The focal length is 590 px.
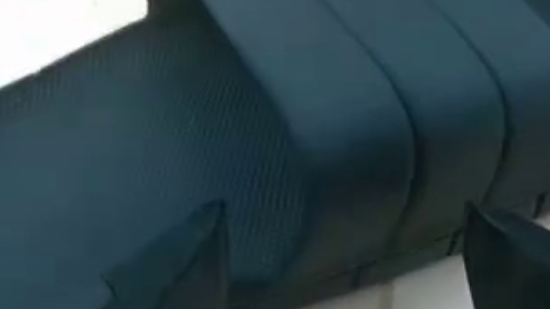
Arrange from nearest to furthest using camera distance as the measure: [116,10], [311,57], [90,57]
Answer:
1. [311,57]
2. [90,57]
3. [116,10]

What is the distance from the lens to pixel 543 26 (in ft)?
0.40

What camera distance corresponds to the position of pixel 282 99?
0.335 ft

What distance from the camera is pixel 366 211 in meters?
0.11

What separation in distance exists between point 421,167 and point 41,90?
10.2cm

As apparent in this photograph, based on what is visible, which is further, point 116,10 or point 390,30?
point 116,10

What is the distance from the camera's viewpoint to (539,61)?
11.9 cm

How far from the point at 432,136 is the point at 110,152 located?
2.92 inches

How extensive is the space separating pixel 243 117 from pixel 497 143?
0.05 metres

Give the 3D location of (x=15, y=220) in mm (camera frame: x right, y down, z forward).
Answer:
(-57, 14, 133)

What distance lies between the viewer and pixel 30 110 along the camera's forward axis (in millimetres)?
153

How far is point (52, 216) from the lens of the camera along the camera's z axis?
0.13m

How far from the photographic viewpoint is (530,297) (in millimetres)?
82

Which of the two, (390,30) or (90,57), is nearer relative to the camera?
(390,30)

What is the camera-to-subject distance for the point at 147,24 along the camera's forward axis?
0.16 meters

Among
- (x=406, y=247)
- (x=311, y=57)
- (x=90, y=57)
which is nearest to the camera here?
(x=311, y=57)

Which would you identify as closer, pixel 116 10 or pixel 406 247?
pixel 406 247

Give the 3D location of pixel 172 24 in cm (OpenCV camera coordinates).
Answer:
(-2.7, -3.4, 15.4)

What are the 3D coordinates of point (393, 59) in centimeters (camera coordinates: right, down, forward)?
(2.2, -1.8, 11.1)

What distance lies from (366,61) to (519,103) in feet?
0.11

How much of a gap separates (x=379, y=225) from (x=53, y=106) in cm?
8.9

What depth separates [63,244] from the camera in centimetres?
12.8

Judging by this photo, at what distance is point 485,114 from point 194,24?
2.97 inches
